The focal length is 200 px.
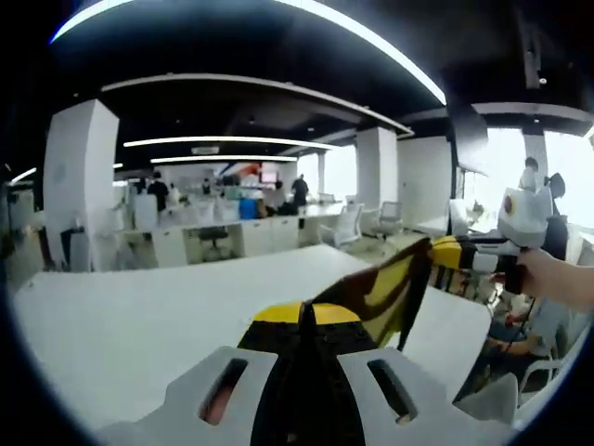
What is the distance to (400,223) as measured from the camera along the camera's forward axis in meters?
3.36

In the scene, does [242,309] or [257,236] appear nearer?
[242,309]

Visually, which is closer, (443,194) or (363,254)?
(363,254)

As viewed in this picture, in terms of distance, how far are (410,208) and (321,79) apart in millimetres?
4064

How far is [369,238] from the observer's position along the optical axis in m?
4.51

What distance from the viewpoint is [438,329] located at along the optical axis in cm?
44.5

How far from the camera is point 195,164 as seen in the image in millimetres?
6406

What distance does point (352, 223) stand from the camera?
2.66 metres

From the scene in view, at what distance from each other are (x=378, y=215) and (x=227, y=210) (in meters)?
3.29

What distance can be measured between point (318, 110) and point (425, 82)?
88.72 inches

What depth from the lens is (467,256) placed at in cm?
16.6

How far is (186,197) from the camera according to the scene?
4.80 meters

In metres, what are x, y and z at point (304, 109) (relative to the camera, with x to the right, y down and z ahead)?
(-0.011, -2.134, 3.485)

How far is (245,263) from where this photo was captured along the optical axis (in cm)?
107.0

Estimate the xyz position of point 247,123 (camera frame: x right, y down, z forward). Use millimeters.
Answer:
(-1380, -2235, 4163)

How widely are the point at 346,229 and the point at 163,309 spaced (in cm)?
235.2

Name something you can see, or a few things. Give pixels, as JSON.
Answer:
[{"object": "white pillar", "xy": [83, 186]}, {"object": "white table", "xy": [139, 316]}]

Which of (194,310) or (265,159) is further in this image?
(265,159)
